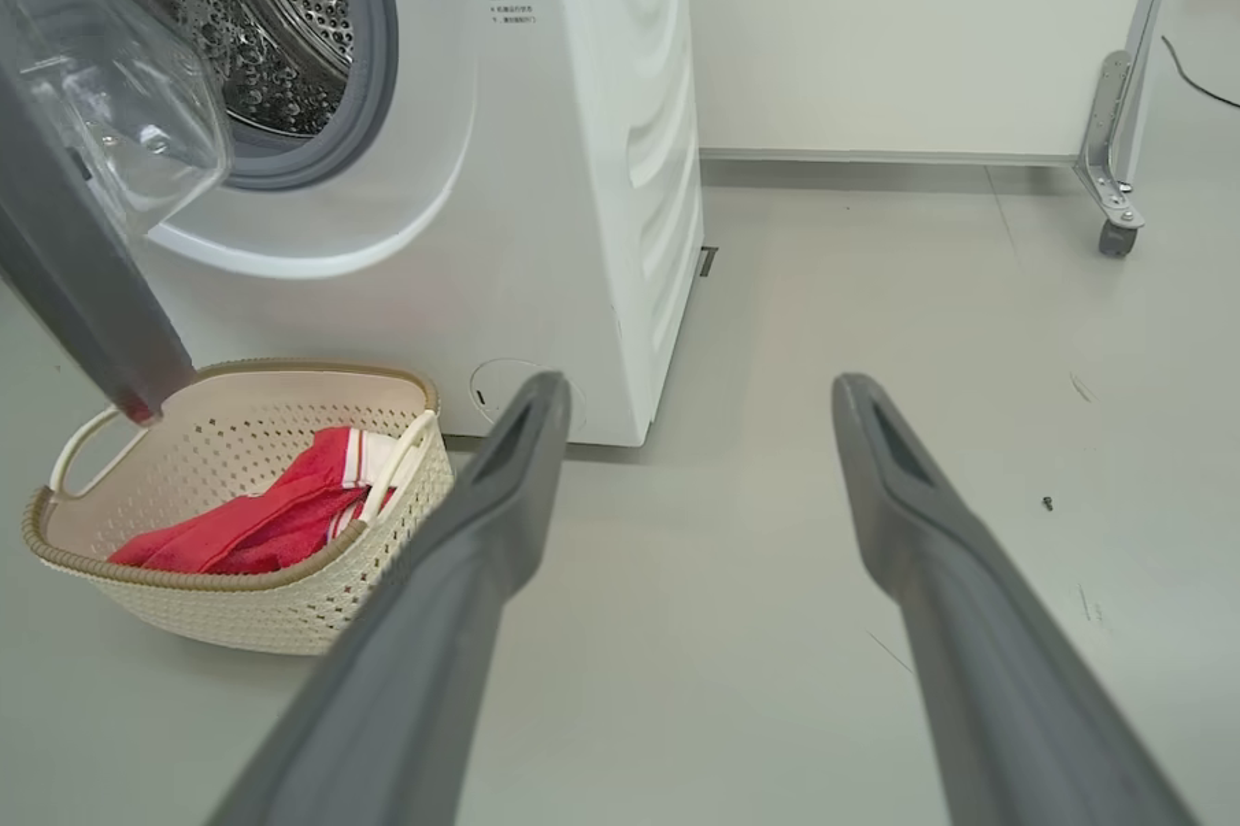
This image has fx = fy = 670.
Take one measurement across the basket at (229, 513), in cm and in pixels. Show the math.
Physical size ≈ 24.2 cm
Edges: (164, 628), (316, 363)
Size in the image = sqrt((316 - 164)^2 + (628 - 363)^2) = 305 px
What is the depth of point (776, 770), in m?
0.454
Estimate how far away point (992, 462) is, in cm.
64.7
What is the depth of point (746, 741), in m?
0.471
